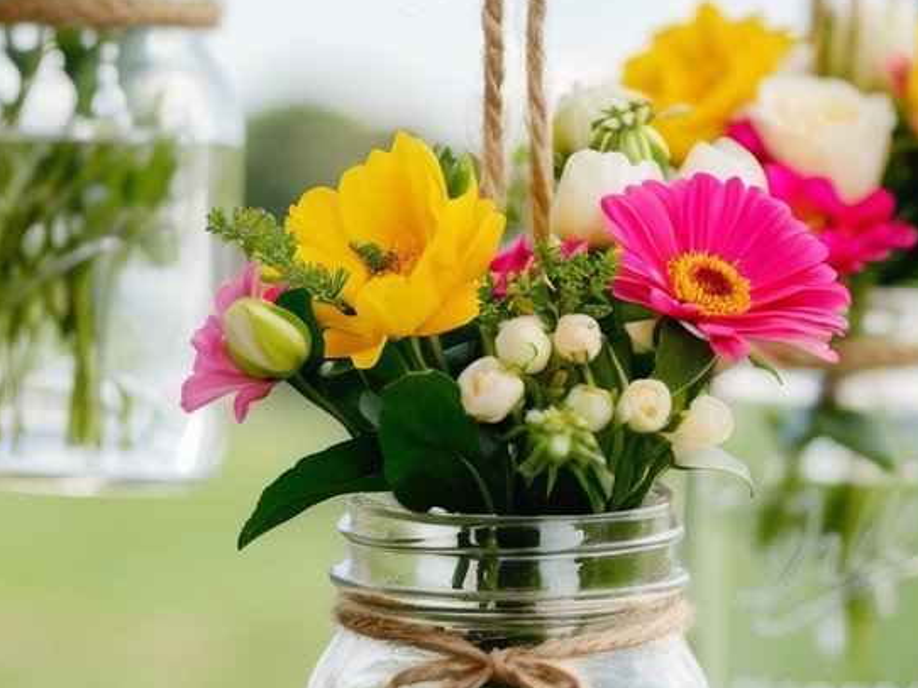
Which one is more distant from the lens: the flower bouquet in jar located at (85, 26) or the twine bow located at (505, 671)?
The flower bouquet in jar.
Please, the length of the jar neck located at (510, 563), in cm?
7.7 centimetres.
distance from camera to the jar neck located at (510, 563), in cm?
70.1 centimetres.
